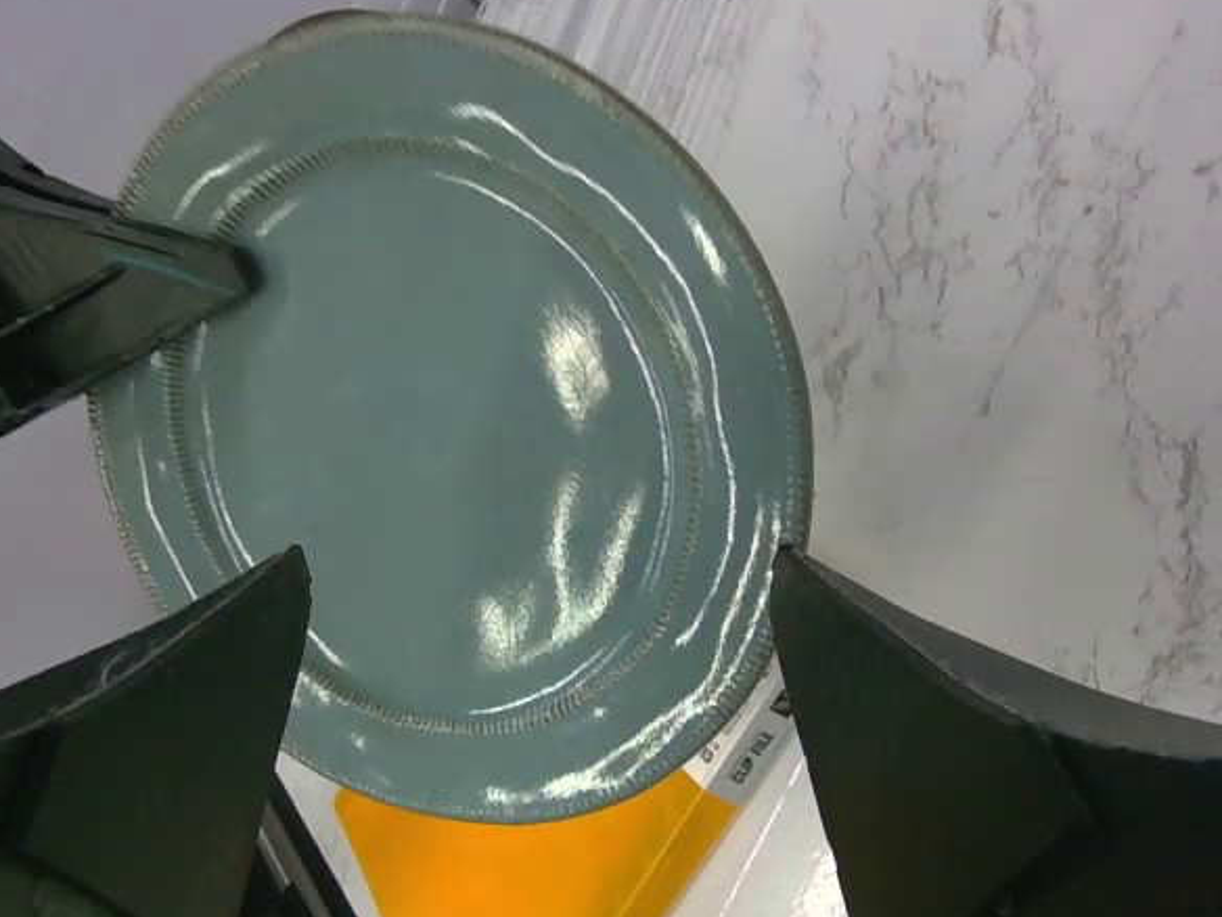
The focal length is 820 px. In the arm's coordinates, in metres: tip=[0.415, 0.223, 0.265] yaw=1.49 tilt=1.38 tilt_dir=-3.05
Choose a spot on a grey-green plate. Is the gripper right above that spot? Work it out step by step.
Grey-green plate: pixel (507, 382)
Spot straight below the gripper: (703, 626)
Offset right in the picture: about -0.030 m
Offset up in the picture: about 0.062 m
Picture right, in the arm's axes = (cos(yaw), sin(yaw)) = (cos(1.49), sin(1.49)) = (0.081, 0.997)
Picture up, in the arm's axes = (-sin(yaw), cos(yaw)) = (-0.997, 0.081)
Move = offset right * picture right + offset up * picture up = -0.030 * (0.081, 0.997) + 0.062 * (-0.997, 0.081) = (-0.064, -0.025) m
Target = tip + move = (0.415, 0.223) + (-0.064, -0.025) = (0.351, 0.198) m
Distance to move = sqrt((-0.064)^2 + (-0.025)^2) = 0.069 m
Lined up (within 0.02 m)? 0.069 >= 0.02, so no
